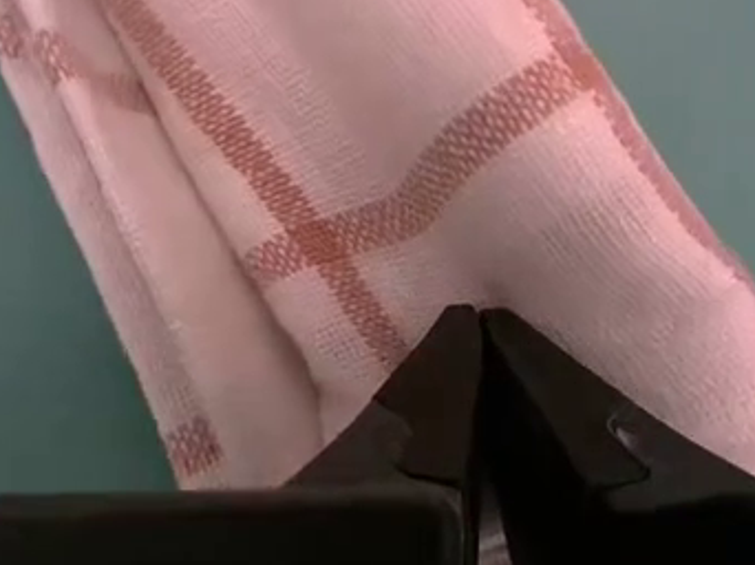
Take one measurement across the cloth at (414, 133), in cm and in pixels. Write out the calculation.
Actual size ≈ 9.3 cm
Edge pixels: (94, 273), (592, 57)
Apparent size = √((592 − 94)² + (273 − 57)²) = 543 px
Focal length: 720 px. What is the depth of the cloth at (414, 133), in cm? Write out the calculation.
Depth = focal length × actual size ÷ apparent size = 720 × 9.3 ÷ 543 = 12.3 cm
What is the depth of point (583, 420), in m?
0.070
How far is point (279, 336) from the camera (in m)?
0.133
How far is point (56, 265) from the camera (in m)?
0.140
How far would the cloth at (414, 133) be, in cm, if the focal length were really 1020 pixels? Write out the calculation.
Depth = focal length × actual size ÷ apparent size = 1020 × 9.3 ÷ 543 = 17.5 cm
